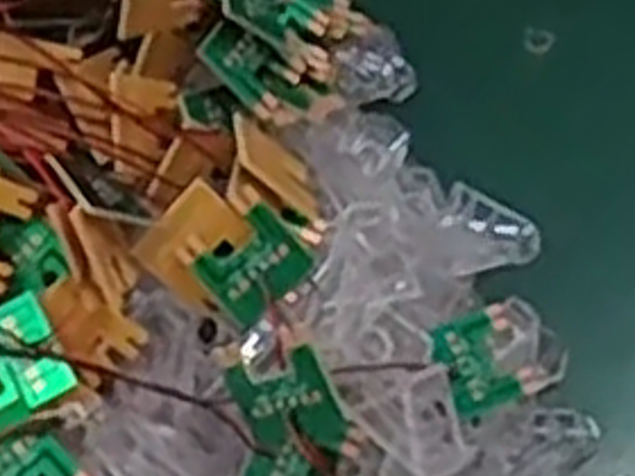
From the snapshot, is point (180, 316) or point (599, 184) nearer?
point (180, 316)

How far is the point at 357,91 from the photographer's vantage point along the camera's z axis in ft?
1.452

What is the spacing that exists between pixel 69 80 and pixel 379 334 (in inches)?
3.89

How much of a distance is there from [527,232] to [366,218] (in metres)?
0.058

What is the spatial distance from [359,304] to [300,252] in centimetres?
2.3

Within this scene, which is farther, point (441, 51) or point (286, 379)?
point (441, 51)

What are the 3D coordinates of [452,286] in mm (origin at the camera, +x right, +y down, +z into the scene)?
(35, 13, 395)

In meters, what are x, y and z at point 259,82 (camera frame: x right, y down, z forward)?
(-0.015, -0.040, 0.378)

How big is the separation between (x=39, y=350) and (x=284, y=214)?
74 millimetres

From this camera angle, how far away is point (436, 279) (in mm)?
396

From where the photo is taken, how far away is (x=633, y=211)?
45.6 centimetres

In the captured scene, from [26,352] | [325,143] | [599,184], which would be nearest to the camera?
[26,352]

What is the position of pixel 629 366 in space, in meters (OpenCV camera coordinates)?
(0.086, 0.035, 0.422)

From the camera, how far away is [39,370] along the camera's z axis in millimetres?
322

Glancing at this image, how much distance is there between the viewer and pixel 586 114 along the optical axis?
481 millimetres

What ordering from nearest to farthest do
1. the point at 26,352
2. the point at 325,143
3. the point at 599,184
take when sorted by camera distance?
the point at 26,352 → the point at 325,143 → the point at 599,184

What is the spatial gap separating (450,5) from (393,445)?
0.642 feet

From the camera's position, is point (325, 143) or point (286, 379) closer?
point (286, 379)

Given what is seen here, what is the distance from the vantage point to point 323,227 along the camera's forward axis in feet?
1.207

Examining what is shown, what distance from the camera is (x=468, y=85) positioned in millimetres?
483

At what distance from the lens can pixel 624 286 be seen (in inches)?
17.30

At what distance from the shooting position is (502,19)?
50.3 cm

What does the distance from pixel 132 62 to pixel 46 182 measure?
4.6 cm
